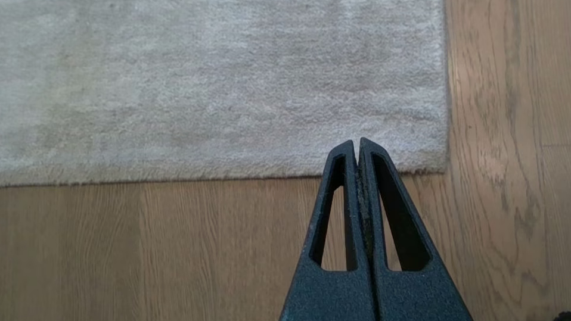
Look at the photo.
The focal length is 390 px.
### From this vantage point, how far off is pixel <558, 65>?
Maybe 567 millimeters.

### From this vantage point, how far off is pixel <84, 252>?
Maybe 654 millimeters.

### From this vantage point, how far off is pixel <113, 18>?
Maybe 669 millimeters.

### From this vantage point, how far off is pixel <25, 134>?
Maybe 669 millimeters.

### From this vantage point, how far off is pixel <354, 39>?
Maybe 611 millimeters.

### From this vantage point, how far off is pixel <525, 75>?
Maybe 573 millimeters.

